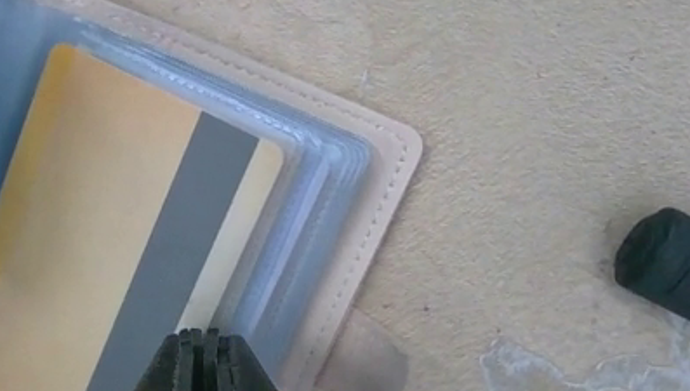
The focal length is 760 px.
Under 220 millimetres from the camera, the point at (259, 325)? True or false? -> true
Taking depth into account, what's the distance between the point at (477, 271) and the point at (402, 348)? Give it in millimeters. Use a full sentence. -> A straight line from the point at (477, 271) to the point at (402, 348) would be 24 millimetres long.
How much distance lies between the point at (452, 202) and the point at (456, 306), point to point? Give it in millimeters. Use a full sentence. -> The distance of the point at (452, 202) from the point at (456, 306) is about 24 millimetres.
Tell me the distance between the camera and the point at (402, 348). Give it in millimeters. Use a full sentence. -> Measured from the camera, the point at (402, 348) is 176 millimetres away.
How far is the point at (477, 271) from where the picture was taken? Give it in millimeters. Use a full sentence. -> Along the camera's viewing axis, the point at (477, 271) is 172 millimetres out.
How far does the camera sit from the point at (685, 2)? Give it in millimeters. Use a full sentence. -> The scene depth at the point at (685, 2) is 160 millimetres.
